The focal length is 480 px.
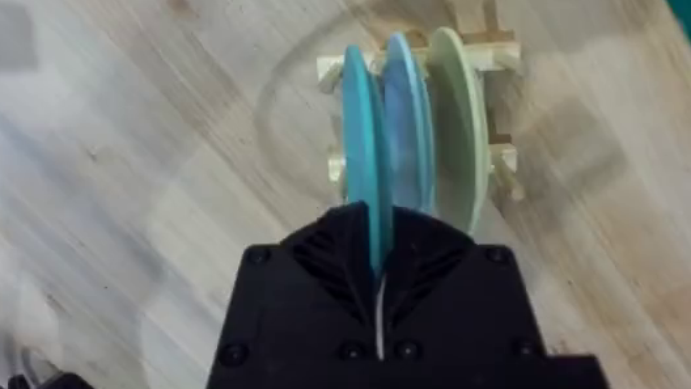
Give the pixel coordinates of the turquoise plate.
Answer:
(363,139)

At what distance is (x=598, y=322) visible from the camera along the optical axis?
37.0 centimetres

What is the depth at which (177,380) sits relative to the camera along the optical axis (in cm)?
43.3

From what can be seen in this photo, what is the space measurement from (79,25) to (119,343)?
260 mm

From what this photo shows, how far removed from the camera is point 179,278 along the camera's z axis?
1.281ft

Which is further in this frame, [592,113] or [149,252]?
[149,252]

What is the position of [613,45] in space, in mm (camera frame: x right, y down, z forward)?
(170, -95, 292)

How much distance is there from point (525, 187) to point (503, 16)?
11.8 centimetres

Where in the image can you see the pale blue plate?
(406, 126)

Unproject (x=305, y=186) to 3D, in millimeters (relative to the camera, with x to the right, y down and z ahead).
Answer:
(-29, -6, 350)

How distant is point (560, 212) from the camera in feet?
1.107

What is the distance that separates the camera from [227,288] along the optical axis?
0.390 metres

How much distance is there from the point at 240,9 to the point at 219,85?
5.2cm

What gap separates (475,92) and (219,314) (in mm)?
288

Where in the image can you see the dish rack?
(497, 164)

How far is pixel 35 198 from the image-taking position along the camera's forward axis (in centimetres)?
37.5

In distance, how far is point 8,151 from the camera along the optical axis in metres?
0.362

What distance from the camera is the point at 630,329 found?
0.369 metres

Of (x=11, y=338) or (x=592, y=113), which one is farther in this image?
(x=11, y=338)

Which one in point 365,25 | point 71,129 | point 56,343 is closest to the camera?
point 365,25
